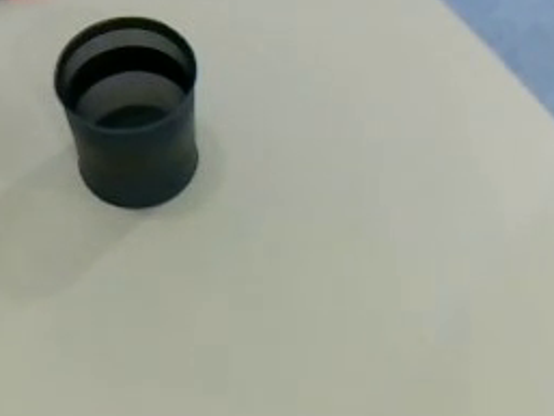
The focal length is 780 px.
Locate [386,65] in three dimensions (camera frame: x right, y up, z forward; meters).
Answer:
(0.084, 0.107, 0.581)

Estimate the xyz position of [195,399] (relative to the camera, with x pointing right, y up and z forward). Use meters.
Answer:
(-0.048, -0.115, 0.459)

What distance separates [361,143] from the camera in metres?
0.549

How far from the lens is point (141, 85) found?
1.665 feet

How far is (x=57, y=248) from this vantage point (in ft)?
1.624

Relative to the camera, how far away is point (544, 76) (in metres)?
1.797

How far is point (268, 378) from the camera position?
1.541 ft

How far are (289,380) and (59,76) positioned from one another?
0.228 meters

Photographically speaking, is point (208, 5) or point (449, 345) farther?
point (208, 5)

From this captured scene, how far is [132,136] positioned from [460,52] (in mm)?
287

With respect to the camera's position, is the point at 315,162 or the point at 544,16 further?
the point at 544,16

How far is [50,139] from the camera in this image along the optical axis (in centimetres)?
53.1

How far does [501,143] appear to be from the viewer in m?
0.559

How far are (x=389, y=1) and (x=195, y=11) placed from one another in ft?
0.504

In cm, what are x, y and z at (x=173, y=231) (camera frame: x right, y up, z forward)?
(-6.7, -1.5, 50.7)

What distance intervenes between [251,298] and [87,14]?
261 millimetres

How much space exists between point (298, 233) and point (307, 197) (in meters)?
0.028

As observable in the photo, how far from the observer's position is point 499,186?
1.783ft

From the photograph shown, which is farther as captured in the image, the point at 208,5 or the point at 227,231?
the point at 208,5

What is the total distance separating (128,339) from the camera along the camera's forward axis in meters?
0.472

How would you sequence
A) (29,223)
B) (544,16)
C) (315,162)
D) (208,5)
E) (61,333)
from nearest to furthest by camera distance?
(61,333), (29,223), (315,162), (208,5), (544,16)

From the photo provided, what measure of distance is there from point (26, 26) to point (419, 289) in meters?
0.350

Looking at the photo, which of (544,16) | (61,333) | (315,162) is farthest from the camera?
(544,16)
